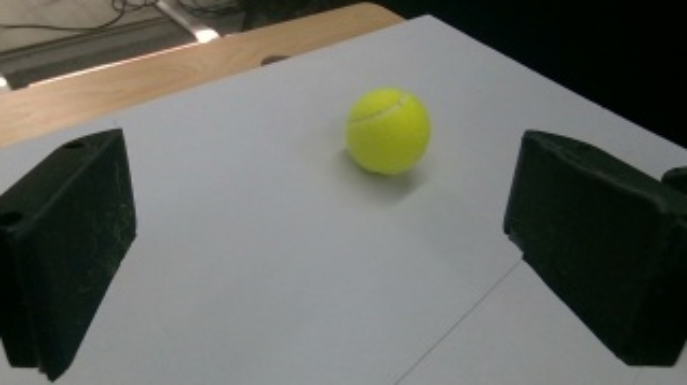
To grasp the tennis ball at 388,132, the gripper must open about 0.062 m.
